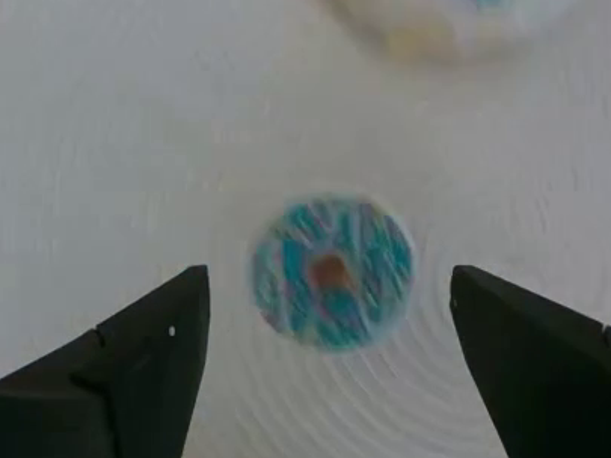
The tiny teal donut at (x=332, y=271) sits 46 mm from the gripper's fingertips.
